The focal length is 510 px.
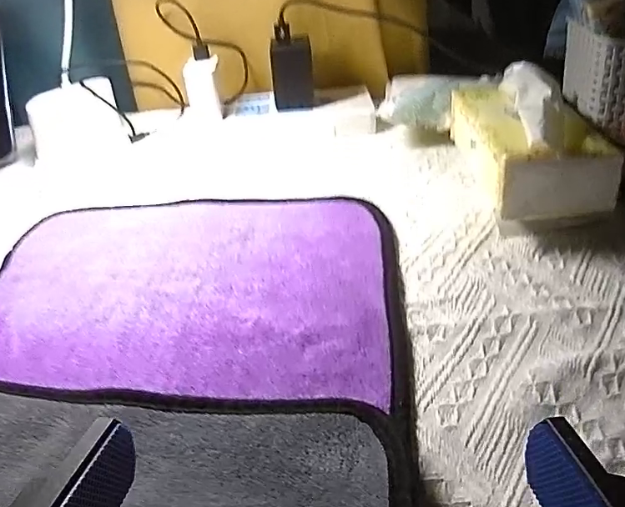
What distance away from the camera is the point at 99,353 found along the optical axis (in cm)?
28.4

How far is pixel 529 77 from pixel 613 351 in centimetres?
20.3

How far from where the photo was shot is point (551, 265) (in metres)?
0.322

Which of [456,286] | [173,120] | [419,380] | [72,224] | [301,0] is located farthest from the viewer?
[173,120]

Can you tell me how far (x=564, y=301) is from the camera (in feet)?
0.960

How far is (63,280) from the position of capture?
0.341 meters

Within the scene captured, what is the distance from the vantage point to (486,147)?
331 millimetres

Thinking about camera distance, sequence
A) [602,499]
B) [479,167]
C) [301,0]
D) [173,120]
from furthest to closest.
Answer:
[173,120] > [301,0] > [479,167] > [602,499]

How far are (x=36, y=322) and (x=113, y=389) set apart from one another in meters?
0.100

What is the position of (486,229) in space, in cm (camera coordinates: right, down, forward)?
(12.5, -1.8, 35.8)

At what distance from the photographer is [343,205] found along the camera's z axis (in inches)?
15.30

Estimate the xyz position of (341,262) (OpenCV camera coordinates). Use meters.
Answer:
(0.019, 0.006, 0.335)

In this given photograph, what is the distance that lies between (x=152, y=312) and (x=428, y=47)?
0.407m

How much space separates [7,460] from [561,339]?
31.4 centimetres

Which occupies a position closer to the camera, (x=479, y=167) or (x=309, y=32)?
(x=479, y=167)

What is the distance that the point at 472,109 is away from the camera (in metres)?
0.359

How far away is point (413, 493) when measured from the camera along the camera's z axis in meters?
0.195

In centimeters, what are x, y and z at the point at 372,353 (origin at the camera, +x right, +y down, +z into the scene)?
(3.2, 5.3, 27.1)

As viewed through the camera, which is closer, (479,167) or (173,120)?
(479,167)

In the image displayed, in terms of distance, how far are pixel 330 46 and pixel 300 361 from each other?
1.157ft

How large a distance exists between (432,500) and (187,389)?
0.453ft

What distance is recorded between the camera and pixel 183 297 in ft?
1.046

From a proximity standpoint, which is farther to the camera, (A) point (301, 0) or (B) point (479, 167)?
(A) point (301, 0)
